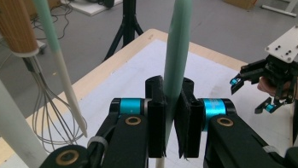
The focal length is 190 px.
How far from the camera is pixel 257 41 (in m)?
2.13

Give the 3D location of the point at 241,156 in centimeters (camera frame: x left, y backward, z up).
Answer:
(-2.7, -5.4, -2.1)

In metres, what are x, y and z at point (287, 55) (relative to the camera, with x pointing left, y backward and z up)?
(-0.260, -0.345, 0.053)

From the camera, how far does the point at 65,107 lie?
1.534ft

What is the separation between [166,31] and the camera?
6.890 ft

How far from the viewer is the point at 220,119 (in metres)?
0.07

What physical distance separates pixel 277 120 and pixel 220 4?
2.84 m

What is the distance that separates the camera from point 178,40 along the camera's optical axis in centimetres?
7.7

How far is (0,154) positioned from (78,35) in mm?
1696

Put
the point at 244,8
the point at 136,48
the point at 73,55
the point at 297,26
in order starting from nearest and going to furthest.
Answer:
the point at 297,26 → the point at 136,48 → the point at 73,55 → the point at 244,8

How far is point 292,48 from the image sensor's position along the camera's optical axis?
1.135ft

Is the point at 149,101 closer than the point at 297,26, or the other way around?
the point at 149,101

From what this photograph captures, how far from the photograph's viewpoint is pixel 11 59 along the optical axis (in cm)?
152.8

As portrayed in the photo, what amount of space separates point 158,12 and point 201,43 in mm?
836

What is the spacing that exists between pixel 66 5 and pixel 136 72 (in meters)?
2.19

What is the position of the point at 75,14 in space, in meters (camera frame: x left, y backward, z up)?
(0.876, -2.198, 0.827)

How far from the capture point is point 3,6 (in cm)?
11.2

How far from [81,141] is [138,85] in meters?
0.22

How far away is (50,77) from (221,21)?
6.982ft

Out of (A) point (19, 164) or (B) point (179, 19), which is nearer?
(B) point (179, 19)

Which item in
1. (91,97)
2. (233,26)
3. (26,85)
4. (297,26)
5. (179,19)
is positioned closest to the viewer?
(179,19)

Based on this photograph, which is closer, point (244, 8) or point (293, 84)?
point (293, 84)

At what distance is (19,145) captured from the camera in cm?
15.0
